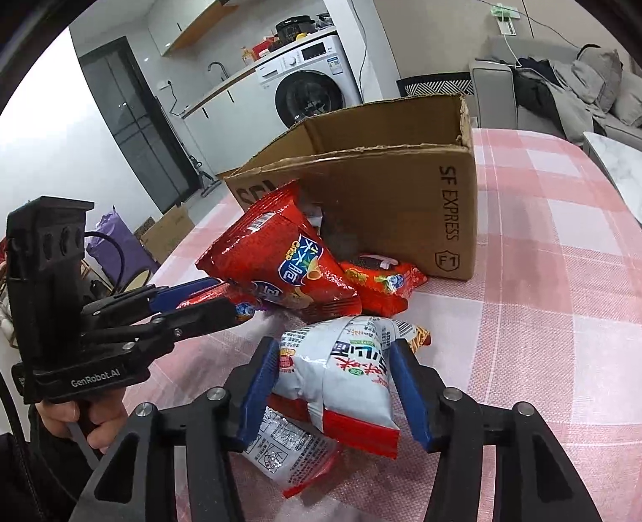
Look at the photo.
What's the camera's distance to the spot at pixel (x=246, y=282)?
14.4cm
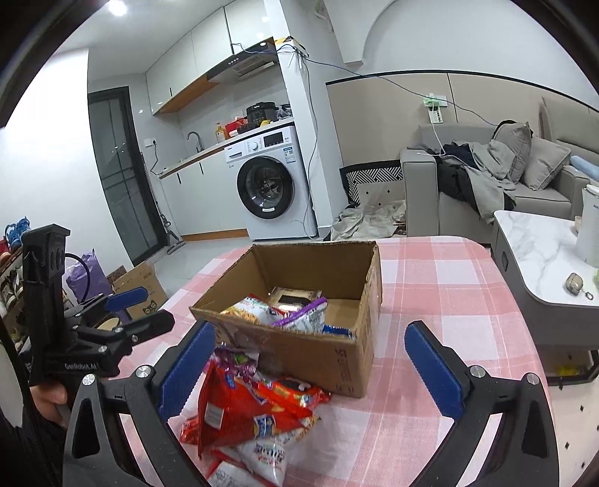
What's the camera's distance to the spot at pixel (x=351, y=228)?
185.4cm
